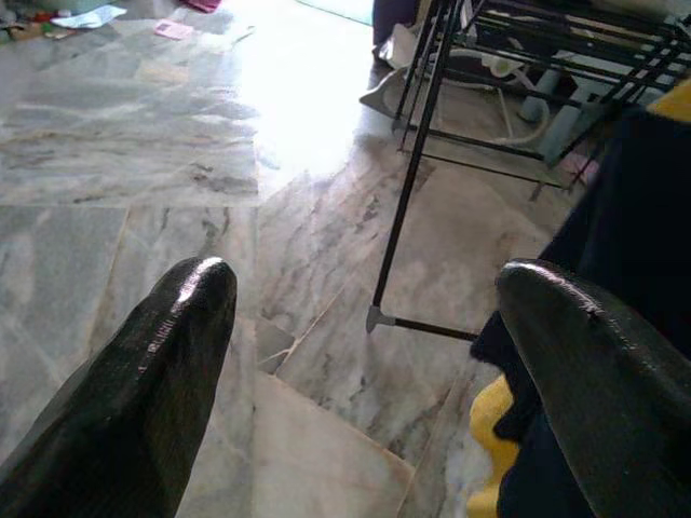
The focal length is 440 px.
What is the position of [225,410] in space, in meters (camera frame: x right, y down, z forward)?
(-0.219, 0.261, 0.757)

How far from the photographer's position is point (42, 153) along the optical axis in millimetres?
1080

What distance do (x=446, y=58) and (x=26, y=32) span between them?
4.724 feet

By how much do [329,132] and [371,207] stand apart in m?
0.345

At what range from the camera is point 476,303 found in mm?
1019

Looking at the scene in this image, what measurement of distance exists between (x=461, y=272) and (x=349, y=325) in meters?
0.332

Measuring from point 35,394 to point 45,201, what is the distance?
47.4cm

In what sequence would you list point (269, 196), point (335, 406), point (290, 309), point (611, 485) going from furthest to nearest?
1. point (269, 196)
2. point (290, 309)
3. point (335, 406)
4. point (611, 485)

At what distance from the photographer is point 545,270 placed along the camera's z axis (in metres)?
0.089

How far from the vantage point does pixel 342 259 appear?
3.381 ft

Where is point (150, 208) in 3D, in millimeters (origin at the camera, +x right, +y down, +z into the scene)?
(-471, -119, 1025)

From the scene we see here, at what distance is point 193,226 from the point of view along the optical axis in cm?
101.4

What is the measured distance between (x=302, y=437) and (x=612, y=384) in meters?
0.755

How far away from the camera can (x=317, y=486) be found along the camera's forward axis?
70.9 centimetres

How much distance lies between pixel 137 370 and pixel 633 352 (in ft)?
0.232

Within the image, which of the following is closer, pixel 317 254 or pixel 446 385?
pixel 446 385

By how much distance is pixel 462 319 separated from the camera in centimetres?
98.2

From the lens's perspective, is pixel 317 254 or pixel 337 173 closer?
pixel 317 254

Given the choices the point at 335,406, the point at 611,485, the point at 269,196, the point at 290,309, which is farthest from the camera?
the point at 269,196

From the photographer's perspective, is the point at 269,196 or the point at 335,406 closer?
the point at 335,406

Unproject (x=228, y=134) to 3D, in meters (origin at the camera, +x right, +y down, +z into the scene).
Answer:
(-0.357, -0.362, 1.267)

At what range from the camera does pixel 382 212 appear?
116.6cm

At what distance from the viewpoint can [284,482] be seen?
70.3 cm
